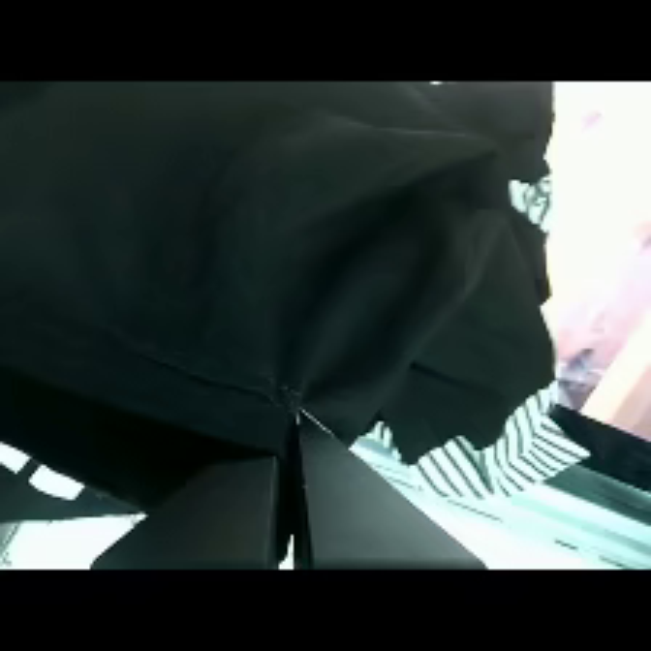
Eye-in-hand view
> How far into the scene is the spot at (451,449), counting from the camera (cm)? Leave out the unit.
44.5
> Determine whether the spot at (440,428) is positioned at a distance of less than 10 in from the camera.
no
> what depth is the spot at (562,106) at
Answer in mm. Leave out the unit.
411
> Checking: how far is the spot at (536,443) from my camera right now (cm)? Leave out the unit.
44.8
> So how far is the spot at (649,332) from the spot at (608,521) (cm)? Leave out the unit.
15.1
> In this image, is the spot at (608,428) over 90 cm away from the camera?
no
